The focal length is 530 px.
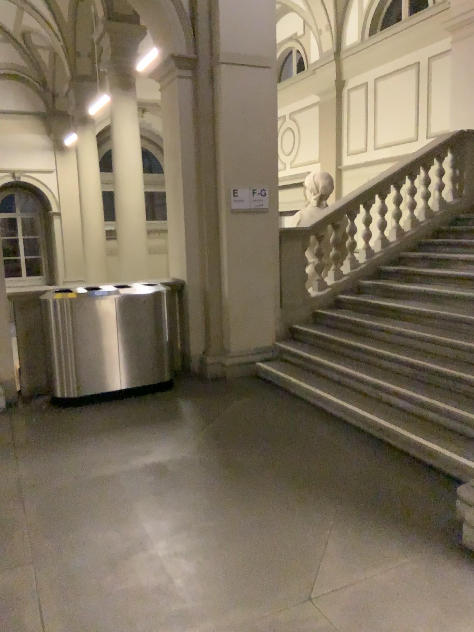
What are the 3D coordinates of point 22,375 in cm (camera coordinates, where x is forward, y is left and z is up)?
(500, 202, -63)

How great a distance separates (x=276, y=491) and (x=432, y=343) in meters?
2.19

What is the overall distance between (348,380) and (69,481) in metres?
2.47

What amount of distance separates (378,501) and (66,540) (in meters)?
1.66

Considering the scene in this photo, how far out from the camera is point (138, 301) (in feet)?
16.0

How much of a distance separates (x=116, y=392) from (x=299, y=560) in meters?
2.87

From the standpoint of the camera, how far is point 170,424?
4184 mm

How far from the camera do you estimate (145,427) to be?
4.14 metres

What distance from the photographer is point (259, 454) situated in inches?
141

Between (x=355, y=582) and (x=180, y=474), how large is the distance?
137cm

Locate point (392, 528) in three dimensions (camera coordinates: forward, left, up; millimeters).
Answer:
(2668, -791, -1108)

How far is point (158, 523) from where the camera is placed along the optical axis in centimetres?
278

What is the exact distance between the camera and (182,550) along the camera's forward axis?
2.53m

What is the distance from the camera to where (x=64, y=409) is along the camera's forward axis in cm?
459

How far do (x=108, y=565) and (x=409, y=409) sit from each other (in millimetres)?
2383

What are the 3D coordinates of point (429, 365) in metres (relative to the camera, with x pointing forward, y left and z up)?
(4.19, -1.54, -0.45)

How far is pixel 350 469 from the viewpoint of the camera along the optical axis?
332cm

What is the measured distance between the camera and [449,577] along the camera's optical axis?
2297mm
